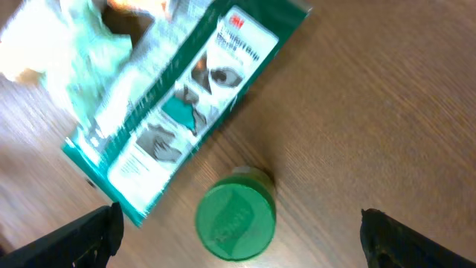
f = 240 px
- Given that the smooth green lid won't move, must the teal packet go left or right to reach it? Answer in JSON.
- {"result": "right"}
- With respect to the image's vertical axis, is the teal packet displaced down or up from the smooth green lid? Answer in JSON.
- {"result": "up"}
